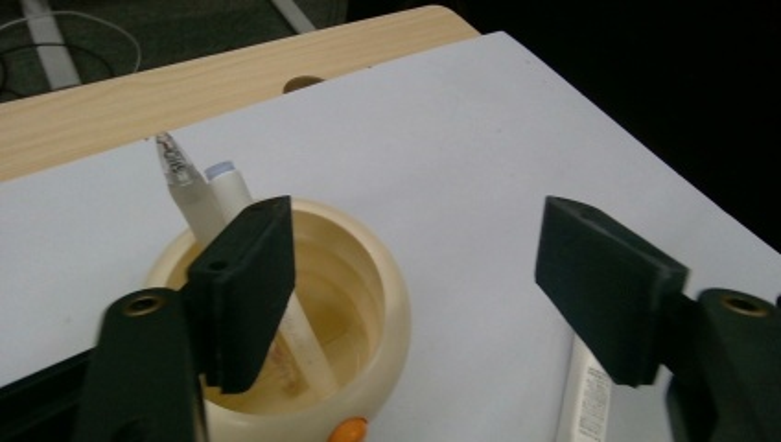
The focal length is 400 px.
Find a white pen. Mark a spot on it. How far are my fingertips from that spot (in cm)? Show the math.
Where the fingertips would meet: at (426, 228), depth ≈ 11.2 cm
White pen: at (188, 188), depth ≈ 12.8 cm
Ahead = object depth − fingertip depth = 12.8 − 11.2 = 1.6 cm
Right of the fingertips ≈ -7.5 cm
Down from the fingertips ≈ -1.2 cm
Distance = √(ahead² + right² + down²) = √(1.6² + (-7.5)² + (-1.2)²) = 7.8 cm
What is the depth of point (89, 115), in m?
0.314
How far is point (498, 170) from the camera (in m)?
0.337
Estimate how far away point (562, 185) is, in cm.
34.3
